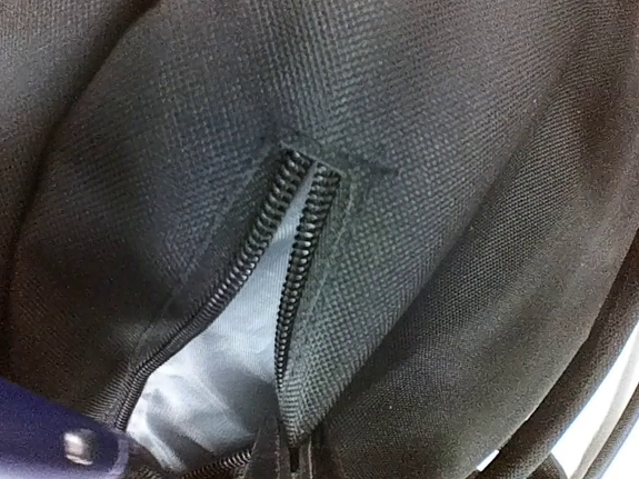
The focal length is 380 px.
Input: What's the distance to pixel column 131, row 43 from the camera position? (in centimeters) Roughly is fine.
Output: 8 cm
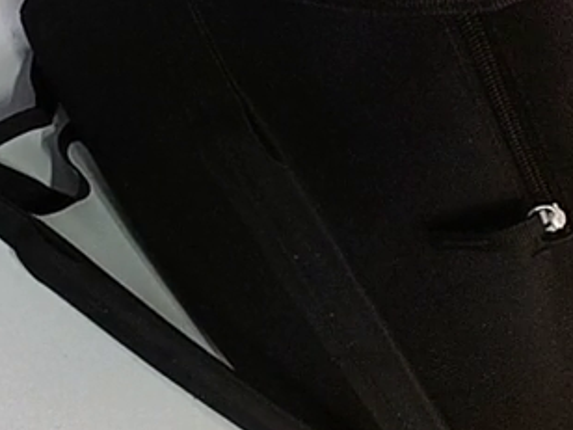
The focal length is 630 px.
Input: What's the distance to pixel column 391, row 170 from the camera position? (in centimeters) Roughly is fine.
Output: 24 cm
